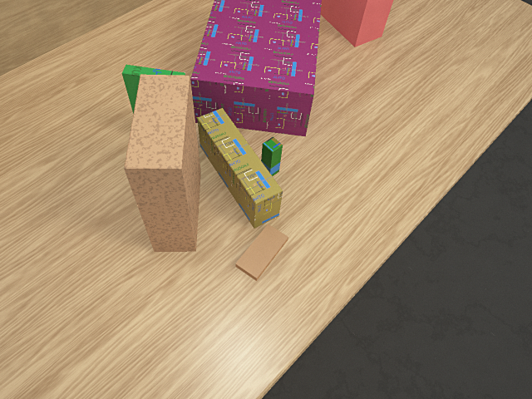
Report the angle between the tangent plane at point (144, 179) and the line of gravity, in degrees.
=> 0°
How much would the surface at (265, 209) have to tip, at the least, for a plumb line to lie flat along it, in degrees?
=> 0°
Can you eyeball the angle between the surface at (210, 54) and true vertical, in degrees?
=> 90°
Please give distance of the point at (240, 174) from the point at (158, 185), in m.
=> 0.13 meters
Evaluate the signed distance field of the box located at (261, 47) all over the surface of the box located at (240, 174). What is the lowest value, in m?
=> 0.02 meters
